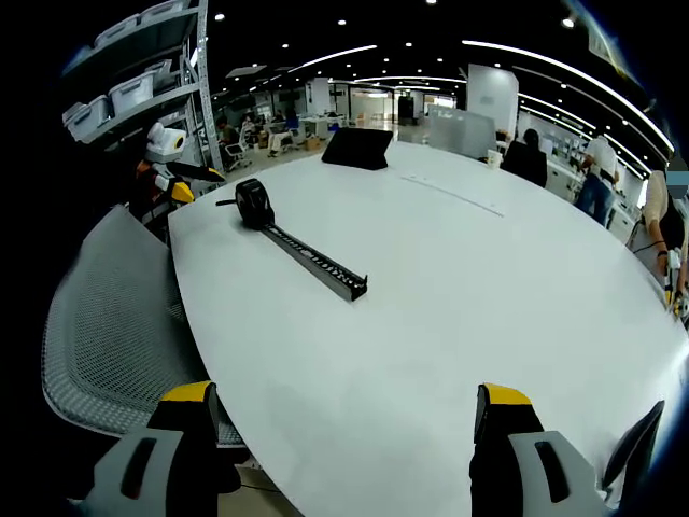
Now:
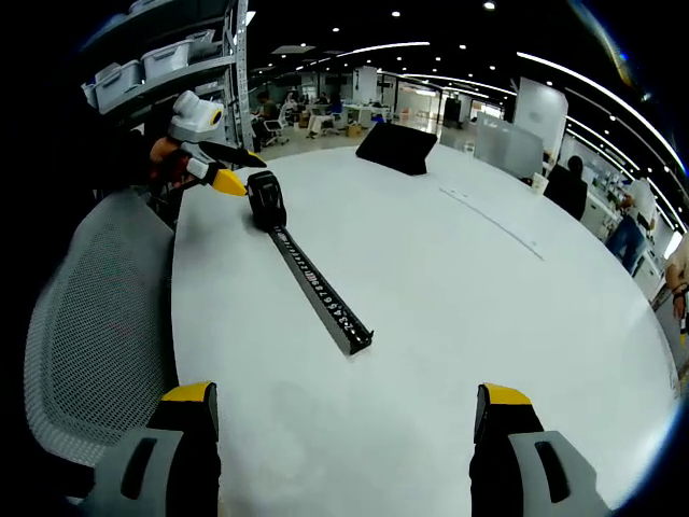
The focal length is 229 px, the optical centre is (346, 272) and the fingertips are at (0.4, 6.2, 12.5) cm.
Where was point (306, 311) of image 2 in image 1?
[306, 282]
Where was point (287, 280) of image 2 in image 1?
[285, 264]
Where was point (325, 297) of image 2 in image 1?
[322, 264]
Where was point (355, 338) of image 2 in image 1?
[353, 286]
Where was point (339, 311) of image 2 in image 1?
[336, 271]
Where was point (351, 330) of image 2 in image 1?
[349, 281]
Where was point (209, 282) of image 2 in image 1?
[213, 279]
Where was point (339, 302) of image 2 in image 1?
[334, 265]
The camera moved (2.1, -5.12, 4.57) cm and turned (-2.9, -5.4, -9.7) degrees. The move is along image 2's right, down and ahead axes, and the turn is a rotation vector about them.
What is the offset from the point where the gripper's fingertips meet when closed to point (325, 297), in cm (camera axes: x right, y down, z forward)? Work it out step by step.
In image 1: (322, 264)
Lens distortion: small
With the camera's turn undone = (322, 264) rotated by (2.9, 5.4, 9.7) degrees = (346, 250)
Disparity in y = 250 - 297 = -47 px
Pixels from centre = 250 - 272 = -22 px
Depth = (focal length * move down - pixels from centre * move ahead) / disparity = (229 * (-5.12) - (-22) * 4.57) / (-47) = (-1172.48 - (-100.54)) / (-47) = -1071.94 / (-47) = 22.8 cm
Right of the camera = (x - centre x) * depth / focal length = (325 - 346) * 22.8 / 229 = -2.1 cm
Down from the camera = (y - centre y) * depth / focal length = (297 - 272) * 22.8 / 229 = 2.5 cm
Offset = (right, down, depth) - fingertips = (-2.1, 2.5, 22.8) - (0.4, 6.2, 12.5) = (-2.5, -3.7, 10.3) cm
Between the fingers? no
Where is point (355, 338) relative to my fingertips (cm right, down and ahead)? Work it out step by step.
In image 1: (353, 286)
Lens distortion: small
With the camera's turn undone = (353, 286) rotated by (2.9, 5.4, 9.7) degrees = (373, 277)
Disparity in y = 277 - 338 = -61 px
Pixels from centre = 277 - 272 = 5 px
Depth = (focal length * move down - pixels from centre * move ahead) / disparity = (229 * (-5.12) - 5 * 4.57) / (-61) = (-1172.48 - 22.85) / (-61) = -1195.33 / (-61) = 19.6 cm
Right of the camera ~ 0.7 cm
Down from the camera ~ 5.8 cm
Offset = (right, down, depth) - fingertips = (0.7, 5.8, 19.6) - (0.4, 6.2, 12.5) = (0.3, -0.4, 7.1) cm
Between the fingers? no
